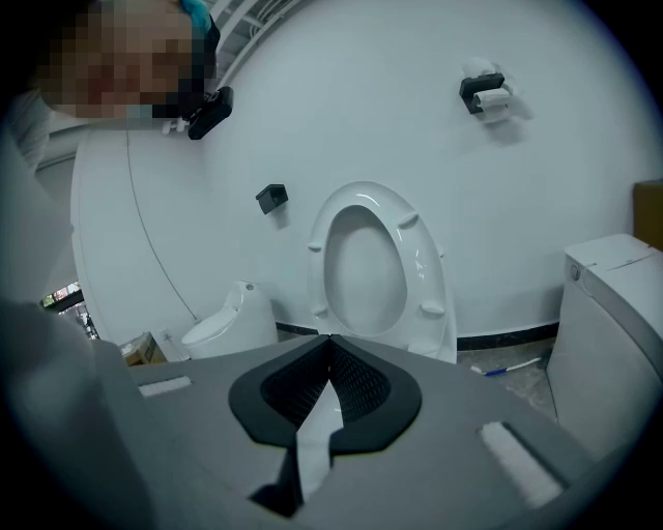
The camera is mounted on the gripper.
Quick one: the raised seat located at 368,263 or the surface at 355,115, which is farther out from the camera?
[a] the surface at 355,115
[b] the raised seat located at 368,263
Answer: a
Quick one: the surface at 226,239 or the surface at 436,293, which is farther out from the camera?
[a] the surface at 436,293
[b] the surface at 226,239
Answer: b
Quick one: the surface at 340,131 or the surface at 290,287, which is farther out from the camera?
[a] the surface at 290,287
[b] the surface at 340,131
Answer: a
